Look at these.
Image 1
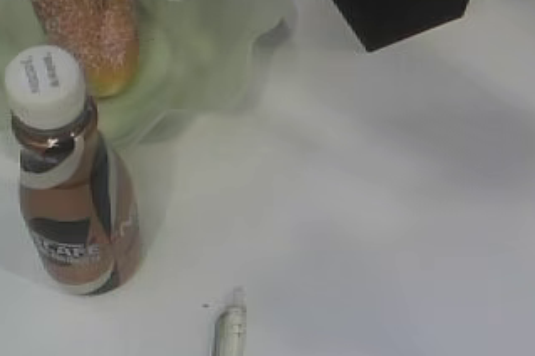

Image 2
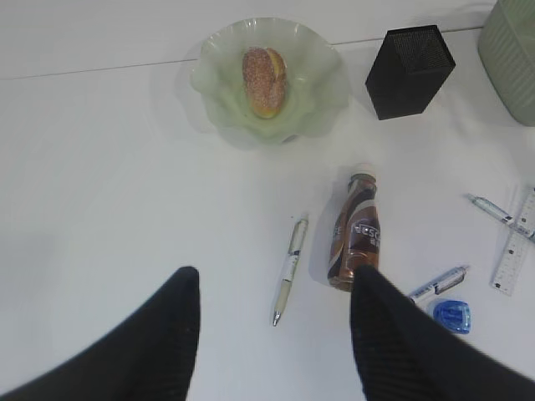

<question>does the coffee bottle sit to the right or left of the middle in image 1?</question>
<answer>left</answer>
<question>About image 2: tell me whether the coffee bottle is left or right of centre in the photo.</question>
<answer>right</answer>
